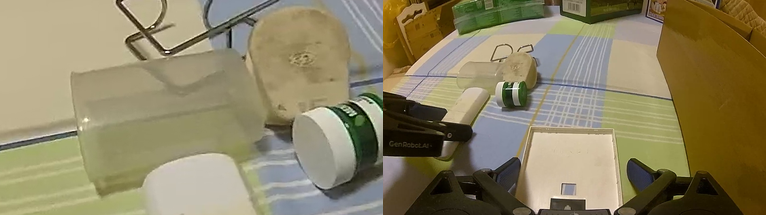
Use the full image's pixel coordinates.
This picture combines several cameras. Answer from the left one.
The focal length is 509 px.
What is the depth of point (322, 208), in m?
0.197
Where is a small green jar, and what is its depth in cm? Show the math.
Position in the image: (348, 137)
Edges: (333, 105), (359, 173)
Size in pixels = √((359 - 333)² + (173 - 105)²) = 73 px
True size ≈ 2.8 cm
Distance from the camera = focal length · true size / size in pixels = 509 · 2.8 / 73 = 19.5 cm
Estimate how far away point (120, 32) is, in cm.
26.8
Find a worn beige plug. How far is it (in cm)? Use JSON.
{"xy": [301, 63], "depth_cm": 21.0}
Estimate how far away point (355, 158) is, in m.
0.187
